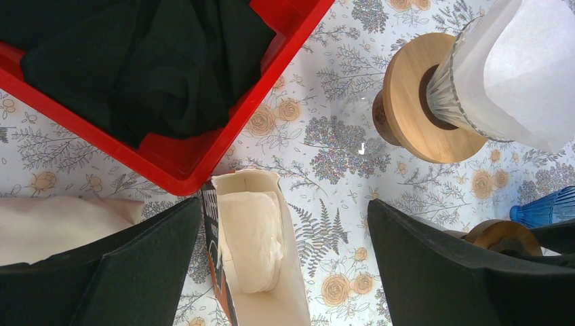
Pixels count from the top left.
How far in the gripper's pointing direction does the floral table cover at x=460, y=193 lie beyond the fingertips? [millimetres] Answer in JSON.
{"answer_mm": 171}

How far is it, along the gripper's heading, from the fingertips to the round wooden holder at x=410, y=128? [millimetres] Answer in JSON.
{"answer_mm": 103}

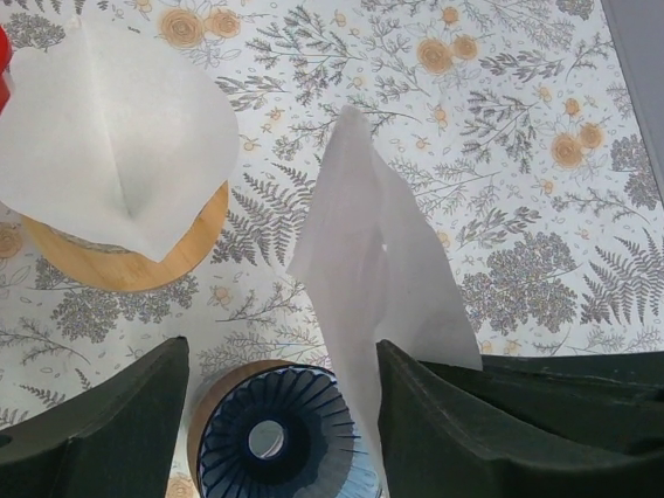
How far in the gripper's pointing direction does the white paper coffee filter at x=115, y=145 lie beyond the fingertips? [millimetres] Answer in JSON.
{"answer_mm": 153}

How far is it, along the gripper's heading, from the fingertips to the smooth pale wooden stand at x=111, y=271? [millimetres] Answer in JSON.
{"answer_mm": 107}

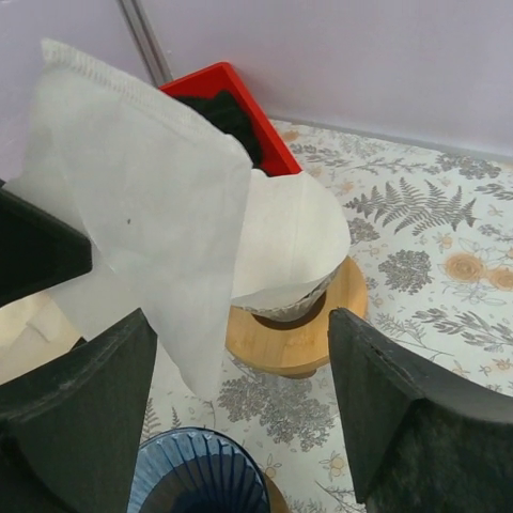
How far in the gripper's pointing direction does the wooden disc at x=281, y=352 lie beyond the fingertips? [millimetres] Answer in JSON.
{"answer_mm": 79}

